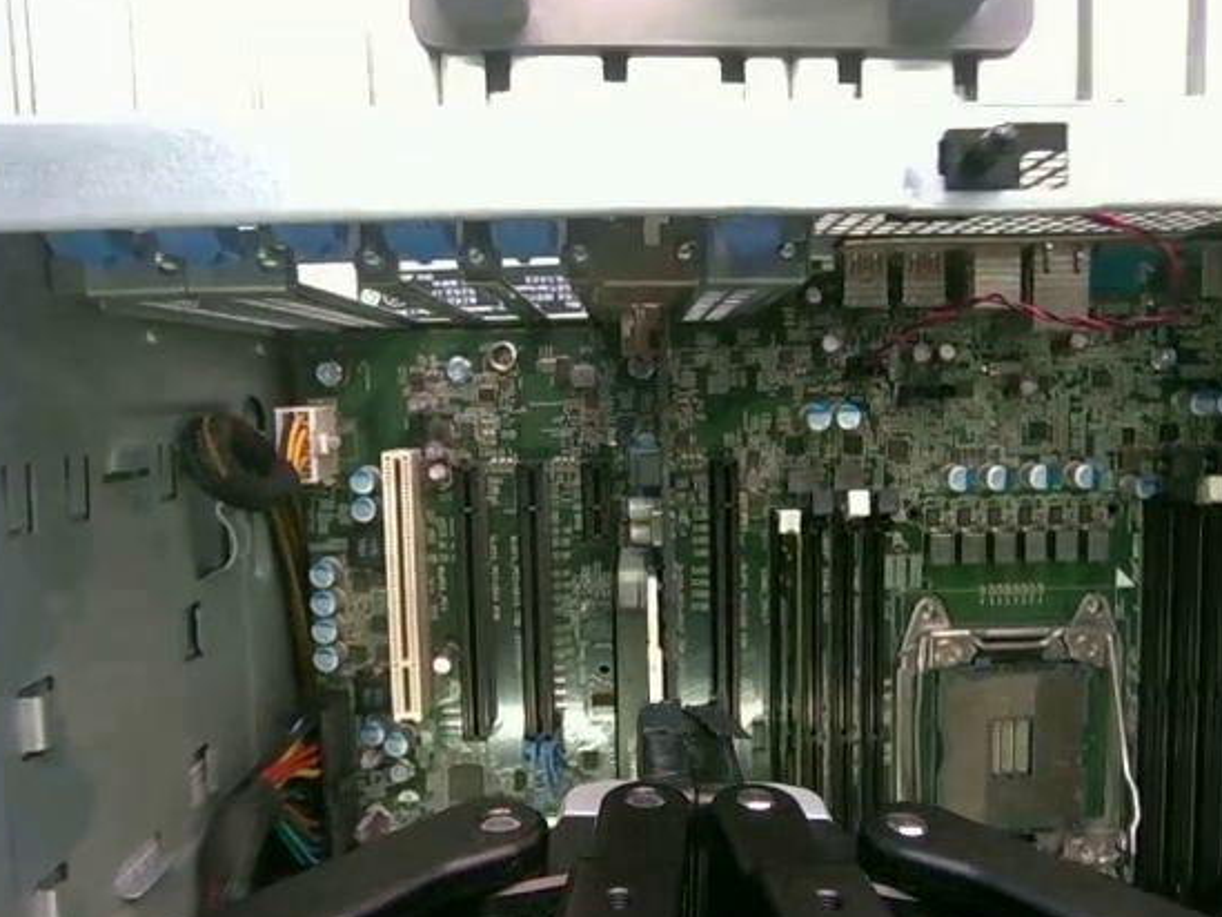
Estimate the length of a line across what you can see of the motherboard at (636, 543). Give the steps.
Actual span ≈ 27.4 cm
Edge pixels: (309, 534), (1144, 557)
Span in pixels = √((1144 - 309)² + (557 - 534)²) = 835 px
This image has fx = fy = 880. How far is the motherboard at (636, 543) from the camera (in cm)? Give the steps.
Distance = focal length × actual span / span in pixels = 880 × 27.4 / 835 = 28.9 cm
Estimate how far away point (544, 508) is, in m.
0.28
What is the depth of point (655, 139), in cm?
13.0
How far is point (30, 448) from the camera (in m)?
0.17
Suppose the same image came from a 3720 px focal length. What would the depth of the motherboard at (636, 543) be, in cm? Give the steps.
Distance = focal length × actual span / span in pixels = 3720 × 27.4 / 835 = 122.1 cm
